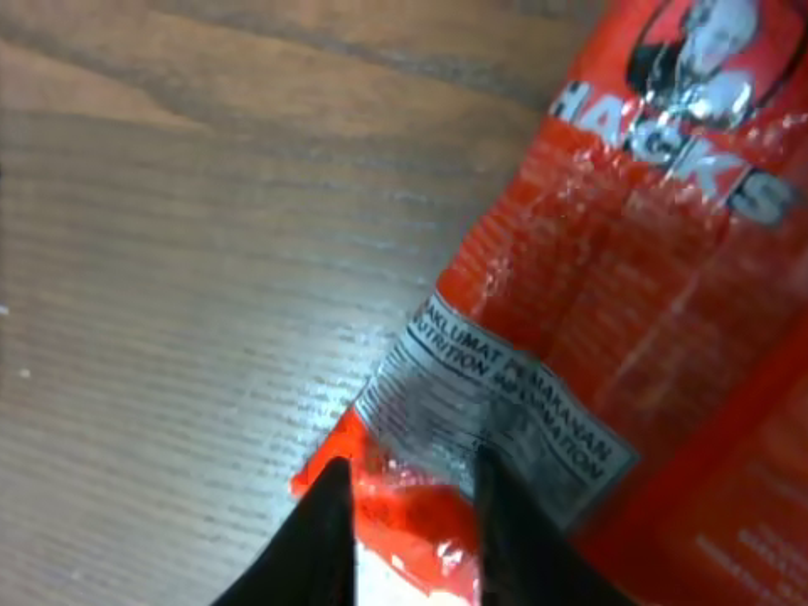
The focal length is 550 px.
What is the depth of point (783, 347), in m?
0.07
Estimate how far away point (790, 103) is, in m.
0.06
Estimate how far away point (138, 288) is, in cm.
13.0
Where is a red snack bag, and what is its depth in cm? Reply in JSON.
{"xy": [647, 261], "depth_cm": 6.9}
